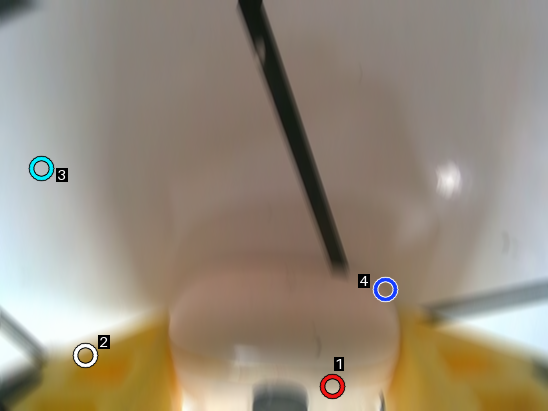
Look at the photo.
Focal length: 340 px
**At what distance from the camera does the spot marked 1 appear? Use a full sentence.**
Measured from the camera, the spot marked 1 is 71 millimetres away.

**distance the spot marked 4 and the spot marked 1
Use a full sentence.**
Going straight from the spot marked 4 to the spot marked 1 covers 30 millimetres.

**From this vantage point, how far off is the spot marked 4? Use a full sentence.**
The distance between the lens and the spot marked 4 is 90 millimetres.

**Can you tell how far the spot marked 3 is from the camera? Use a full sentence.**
The image puts the spot marked 3 at a depth of 74 millimetres.

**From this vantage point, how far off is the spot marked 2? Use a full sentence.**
From where the picture was taken, the spot marked 2 is about 71 millimetres away.

